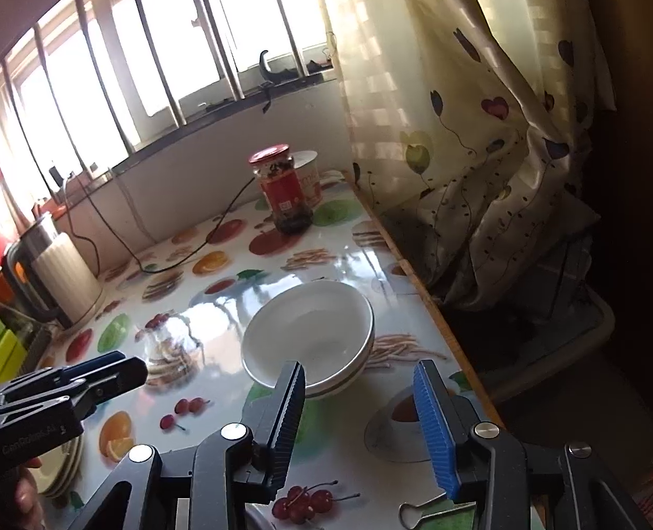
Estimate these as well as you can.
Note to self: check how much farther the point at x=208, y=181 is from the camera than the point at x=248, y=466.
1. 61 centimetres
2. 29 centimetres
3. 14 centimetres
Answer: 1
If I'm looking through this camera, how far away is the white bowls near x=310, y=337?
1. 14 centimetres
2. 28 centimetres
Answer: 2
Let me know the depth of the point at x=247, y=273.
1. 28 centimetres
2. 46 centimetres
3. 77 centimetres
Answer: 2
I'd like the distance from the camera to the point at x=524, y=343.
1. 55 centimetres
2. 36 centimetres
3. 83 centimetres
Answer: 1
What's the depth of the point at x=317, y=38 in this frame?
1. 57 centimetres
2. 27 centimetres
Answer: 1
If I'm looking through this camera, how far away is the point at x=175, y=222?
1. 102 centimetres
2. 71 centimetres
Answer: 2
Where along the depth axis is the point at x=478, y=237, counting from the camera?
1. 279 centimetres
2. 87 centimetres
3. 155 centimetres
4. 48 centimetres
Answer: 4
